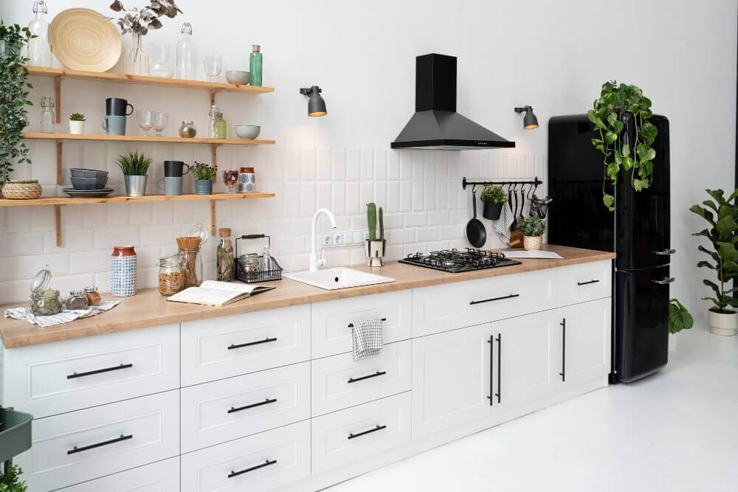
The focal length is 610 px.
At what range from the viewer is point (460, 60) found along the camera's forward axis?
4035 mm

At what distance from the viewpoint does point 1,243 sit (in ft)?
8.27

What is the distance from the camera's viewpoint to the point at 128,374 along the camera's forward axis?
2.24 metres

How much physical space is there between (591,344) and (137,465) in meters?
2.92

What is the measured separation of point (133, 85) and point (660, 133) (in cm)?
338

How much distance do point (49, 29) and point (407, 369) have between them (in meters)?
2.19

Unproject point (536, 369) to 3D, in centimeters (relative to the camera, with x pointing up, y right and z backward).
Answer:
(-75, 101, -366)

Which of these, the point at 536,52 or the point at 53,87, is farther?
the point at 536,52

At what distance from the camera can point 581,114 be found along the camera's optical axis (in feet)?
14.4

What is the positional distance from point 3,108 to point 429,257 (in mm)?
2323

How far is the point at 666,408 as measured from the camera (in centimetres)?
379

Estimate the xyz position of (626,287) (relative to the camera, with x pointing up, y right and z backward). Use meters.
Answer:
(-0.28, 1.74, -4.10)

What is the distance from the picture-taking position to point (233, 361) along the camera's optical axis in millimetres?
2482

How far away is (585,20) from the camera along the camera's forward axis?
4.74 meters

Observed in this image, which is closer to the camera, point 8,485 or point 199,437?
point 8,485

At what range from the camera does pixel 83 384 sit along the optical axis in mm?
2146

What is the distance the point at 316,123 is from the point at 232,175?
26.1 inches

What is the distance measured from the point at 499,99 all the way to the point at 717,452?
254 centimetres

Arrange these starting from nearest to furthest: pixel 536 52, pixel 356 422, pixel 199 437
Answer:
pixel 199 437 → pixel 356 422 → pixel 536 52

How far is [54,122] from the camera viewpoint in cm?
258

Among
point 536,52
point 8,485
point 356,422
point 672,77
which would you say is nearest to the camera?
point 8,485

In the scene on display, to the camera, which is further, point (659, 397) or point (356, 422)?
point (659, 397)

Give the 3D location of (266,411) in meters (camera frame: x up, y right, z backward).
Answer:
(-0.70, -0.43, -2.58)
